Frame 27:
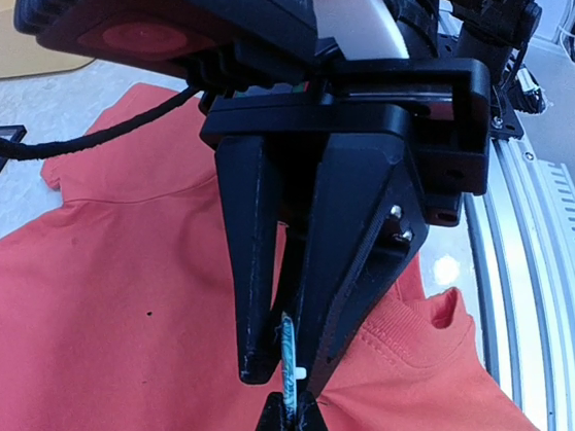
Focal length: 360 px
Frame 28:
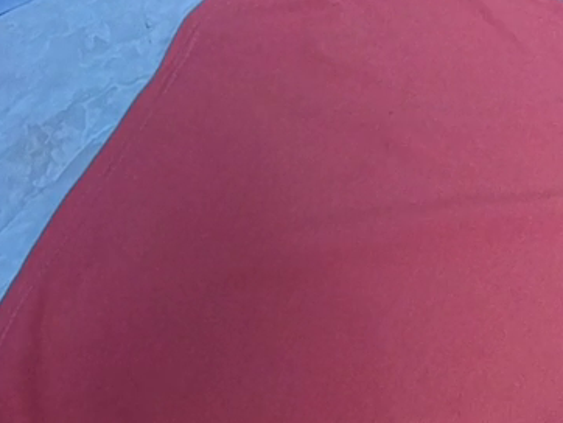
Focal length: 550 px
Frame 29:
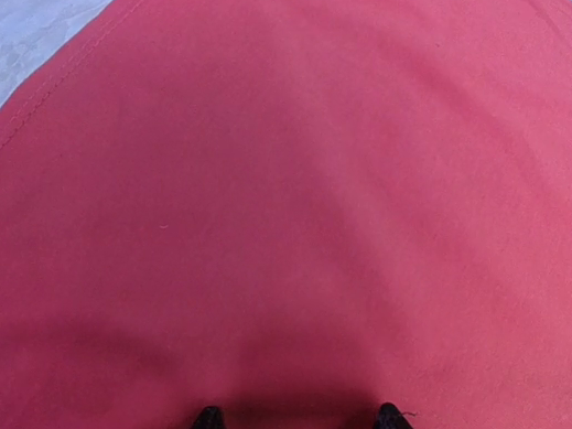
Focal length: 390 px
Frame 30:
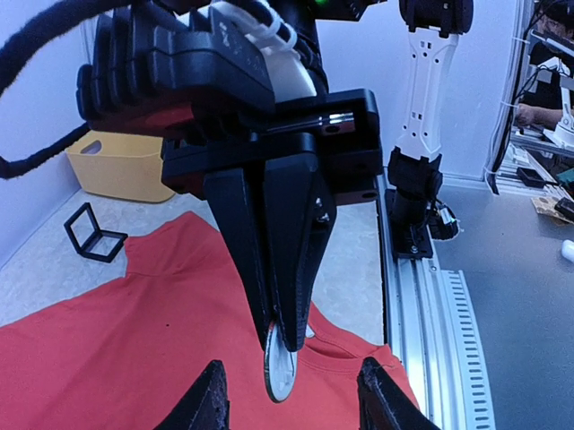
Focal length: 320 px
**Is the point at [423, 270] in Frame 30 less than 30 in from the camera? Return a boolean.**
true

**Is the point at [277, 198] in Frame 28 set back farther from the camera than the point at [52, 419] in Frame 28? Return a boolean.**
true

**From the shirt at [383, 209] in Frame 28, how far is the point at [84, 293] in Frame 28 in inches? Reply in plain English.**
About 5.8 in, straight-line.

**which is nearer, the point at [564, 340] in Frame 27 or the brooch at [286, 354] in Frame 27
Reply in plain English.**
Should be the brooch at [286, 354] in Frame 27.

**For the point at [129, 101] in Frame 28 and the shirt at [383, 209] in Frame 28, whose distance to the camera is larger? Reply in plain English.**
The point at [129, 101] in Frame 28 is farther.

